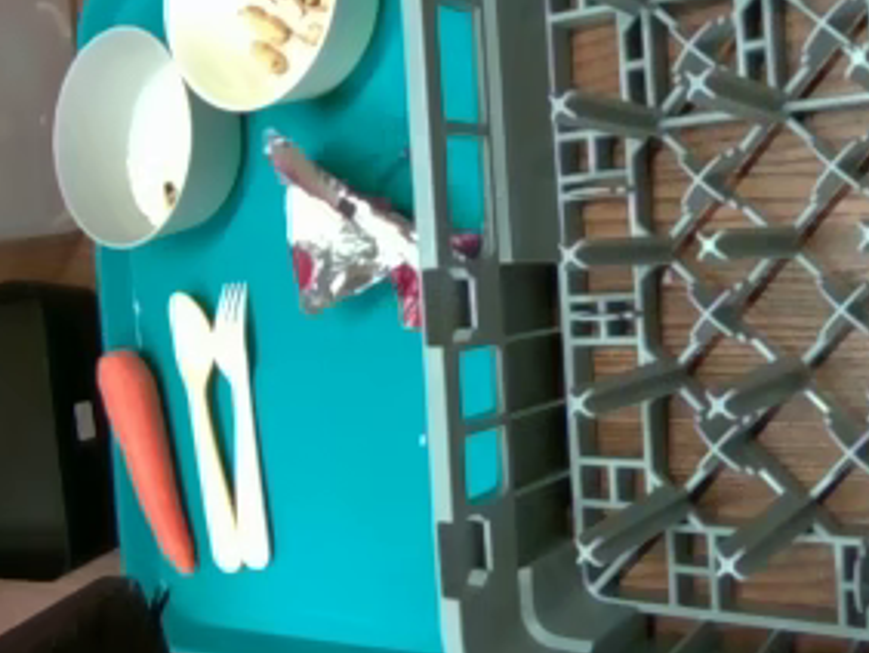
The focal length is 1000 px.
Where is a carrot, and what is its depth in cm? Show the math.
Position in the image: (127, 389)
Endpoints: (117, 351), (180, 570)
Size in pixels = sqrt((180 - 117)**2 + (570 - 351)**2) = 228 px
Physical size ~ 13.4 cm
Distance from the camera = focal length * physical size / size in pixels = 1000 * 13.4 / 228 = 58.8 cm
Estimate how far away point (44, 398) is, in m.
0.67
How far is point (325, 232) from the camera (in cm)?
48.9
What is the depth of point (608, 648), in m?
0.40
